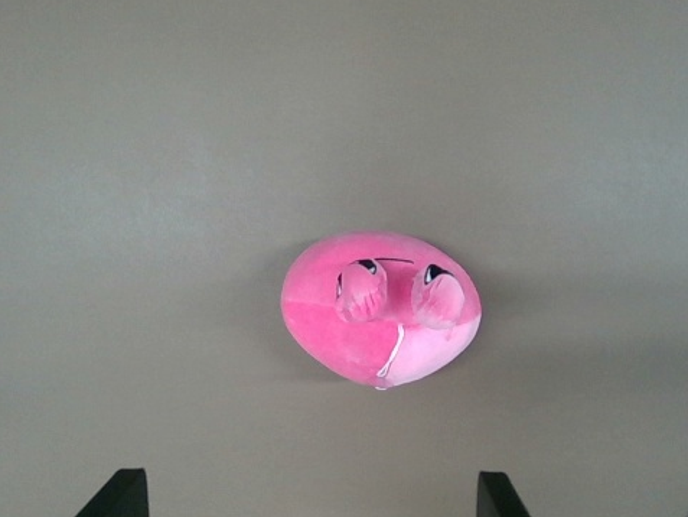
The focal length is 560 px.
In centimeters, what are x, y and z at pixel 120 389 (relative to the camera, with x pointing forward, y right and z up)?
(61.7, -25.0, -14.6)

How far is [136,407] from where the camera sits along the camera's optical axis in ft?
2.026

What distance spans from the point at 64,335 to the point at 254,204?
0.847 ft

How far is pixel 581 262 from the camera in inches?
23.90

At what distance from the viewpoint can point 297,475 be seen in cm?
61.8

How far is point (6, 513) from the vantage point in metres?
0.623

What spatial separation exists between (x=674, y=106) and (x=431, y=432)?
438 millimetres

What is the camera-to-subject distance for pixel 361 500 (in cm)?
61.8

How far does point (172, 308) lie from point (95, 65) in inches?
10.62

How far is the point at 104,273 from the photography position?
0.613 m

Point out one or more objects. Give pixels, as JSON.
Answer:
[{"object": "hot-pink toy", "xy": [375, 309]}]

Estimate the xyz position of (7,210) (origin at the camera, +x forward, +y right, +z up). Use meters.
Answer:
(0.611, -0.366, 0.052)

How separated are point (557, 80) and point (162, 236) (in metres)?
0.455

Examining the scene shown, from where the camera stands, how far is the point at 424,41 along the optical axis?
60.1 centimetres

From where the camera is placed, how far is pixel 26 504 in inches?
24.50
